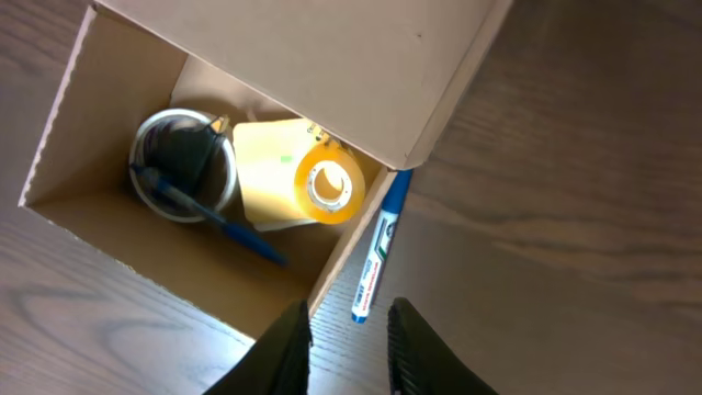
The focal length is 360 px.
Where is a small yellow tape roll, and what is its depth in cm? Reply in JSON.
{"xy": [330, 204], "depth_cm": 26.3}
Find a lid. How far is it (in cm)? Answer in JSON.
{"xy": [366, 64], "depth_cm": 19.3}
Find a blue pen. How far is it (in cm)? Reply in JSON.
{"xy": [393, 202], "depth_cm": 28.0}
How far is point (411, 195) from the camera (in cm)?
29.0
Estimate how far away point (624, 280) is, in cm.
28.4
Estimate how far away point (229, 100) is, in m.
0.29
